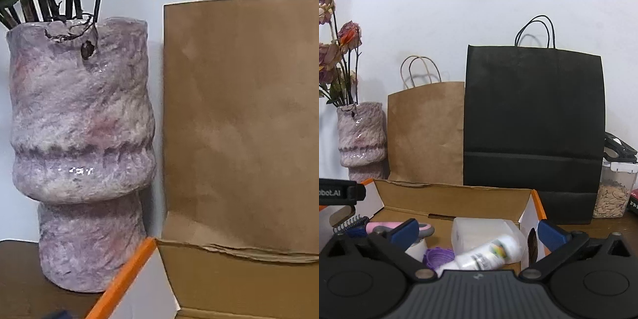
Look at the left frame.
Would you say pixel (245,21) or pixel (121,8) is farther from the camera?
Answer: pixel (121,8)
Can you see whether pixel (60,260) or pixel (263,313) is farther from the camera?
Answer: pixel (60,260)
Please give distance of pixel (303,82) from pixel (142,173).
Answer: 157 millimetres
Range to pixel (303,82)?
Answer: 325 millimetres
What is the distance between pixel (60,260) and pixel (220,171), measured point to point?
Answer: 168 millimetres
